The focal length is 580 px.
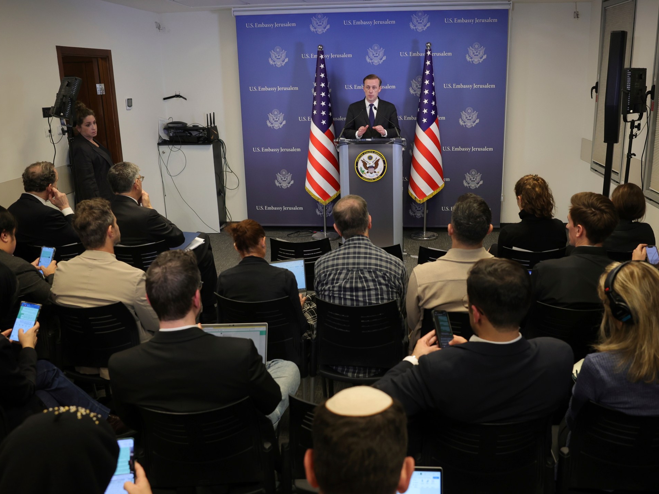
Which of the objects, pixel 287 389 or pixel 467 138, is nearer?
pixel 287 389

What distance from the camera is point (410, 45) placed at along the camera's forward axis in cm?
692

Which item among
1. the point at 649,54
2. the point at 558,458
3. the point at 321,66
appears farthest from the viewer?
the point at 321,66

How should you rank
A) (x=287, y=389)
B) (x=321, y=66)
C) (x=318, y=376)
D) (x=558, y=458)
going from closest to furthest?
1. (x=558, y=458)
2. (x=287, y=389)
3. (x=318, y=376)
4. (x=321, y=66)

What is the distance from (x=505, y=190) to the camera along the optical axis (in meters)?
7.44

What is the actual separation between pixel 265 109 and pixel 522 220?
14.5 ft

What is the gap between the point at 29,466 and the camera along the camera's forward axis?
3.71 feet

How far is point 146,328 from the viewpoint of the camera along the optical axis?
10.0 ft

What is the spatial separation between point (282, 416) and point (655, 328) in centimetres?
217

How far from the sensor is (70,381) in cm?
265

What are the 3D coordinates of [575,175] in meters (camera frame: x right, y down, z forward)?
(3.17, -0.93, 7.32)

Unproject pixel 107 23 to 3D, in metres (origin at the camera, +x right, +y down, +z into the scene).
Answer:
(-2.42, -2.44, 6.46)

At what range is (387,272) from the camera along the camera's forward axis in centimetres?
290

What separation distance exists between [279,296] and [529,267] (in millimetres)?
1591

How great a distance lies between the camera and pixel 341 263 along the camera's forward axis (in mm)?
2938

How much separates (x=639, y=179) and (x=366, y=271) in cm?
410

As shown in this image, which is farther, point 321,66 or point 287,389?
point 321,66

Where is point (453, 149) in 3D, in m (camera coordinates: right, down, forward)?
(1.57, -1.23, 7.24)

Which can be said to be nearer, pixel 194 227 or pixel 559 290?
pixel 559 290

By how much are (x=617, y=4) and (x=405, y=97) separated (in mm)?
2518

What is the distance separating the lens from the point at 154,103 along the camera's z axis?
743cm

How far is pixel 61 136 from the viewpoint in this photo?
5704mm

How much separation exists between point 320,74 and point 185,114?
197 centimetres
